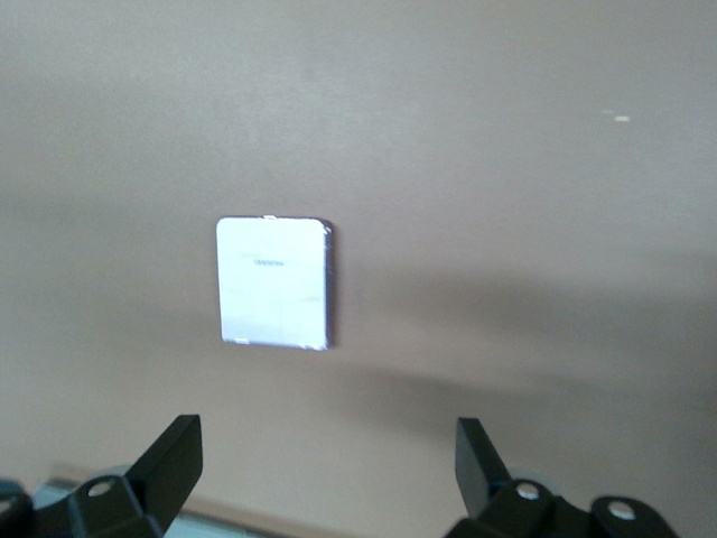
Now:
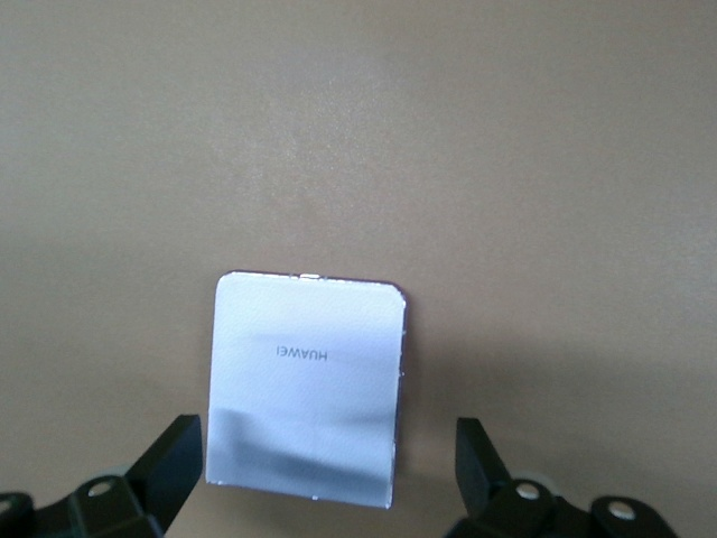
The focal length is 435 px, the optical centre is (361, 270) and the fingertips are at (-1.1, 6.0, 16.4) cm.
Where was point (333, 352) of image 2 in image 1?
[286, 261]
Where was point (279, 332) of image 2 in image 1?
[255, 251]
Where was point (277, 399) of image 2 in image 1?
[257, 290]
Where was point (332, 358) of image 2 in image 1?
[286, 265]
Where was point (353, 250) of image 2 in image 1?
[297, 199]
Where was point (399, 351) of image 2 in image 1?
[323, 258]
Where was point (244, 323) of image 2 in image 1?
[235, 247]
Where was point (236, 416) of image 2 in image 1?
[236, 303]
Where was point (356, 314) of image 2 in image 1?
[299, 239]
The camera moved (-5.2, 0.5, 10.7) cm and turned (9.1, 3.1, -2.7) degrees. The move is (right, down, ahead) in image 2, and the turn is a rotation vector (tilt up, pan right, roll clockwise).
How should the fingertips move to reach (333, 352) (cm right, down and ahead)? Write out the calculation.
Same point in image 1: (286, 261)
Lens distortion: small
Corrected for the turn = (286, 261) rotated by (-9.1, -3.1, 2.7) degrees = (260, 327)
Shift in x = 260 - 333 = -73 px
Pixels from centre = 260 - 361 = -101 px
Depth = (focal length × move right - pixels from centre × move ahead) / shift = (435 × (-5.2) - (-101) × 10.7) / (-73) = (-2262 - (-1080.7)) / (-73) = -1181.3 / (-73) = 16.2 cm
Right of the camera = (x - centre x) × depth / focal length = (333 - 361) × 16.2 / 435 = -1.0 cm
Down from the camera = (y - centre y) × depth / focal length = (352 - 270) × 16.2 / 435 = 3.1 cm
Offset = (right, down, depth) - fingertips = (-1.0, 3.1, 16.2) - (-1.1, 6.0, 16.4) = (0.1, -2.9, -0.2) cm
Is that point where the fingertips would close? no
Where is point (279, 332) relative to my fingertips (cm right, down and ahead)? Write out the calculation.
Same point in image 1: (255, 251)
Lens distortion: small
Corrected for the turn = (255, 251) rotated by (-9.1, -3.1, 2.7) degrees = (228, 315)
Shift in x = 228 - 279 = -51 px
Pixels from centre = 228 - 361 = -133 px
Depth = (focal length × move right - pixels from centre × move ahead) / shift = (435 × (-5.2) - (-133) × 10.7) / (-51) = (-2262 - (-1423.1)) / (-51) = -838.9 / (-51) = 16.4 cm
Right of the camera = (x - centre x) × depth / focal length = (279 - 361) × 16.4 / 435 = -3.1 cm
Down from the camera = (y - centre y) × depth / focal length = (332 - 270) × 16.4 / 435 = 2.3 cm
Offset = (right, down, depth) - fingertips = (-3.1, 2.3, 16.4) - (-1.1, 6.0, 16.4) = (-2.0, -3.7, 0.0) cm
Is that point where the fingertips would close? no
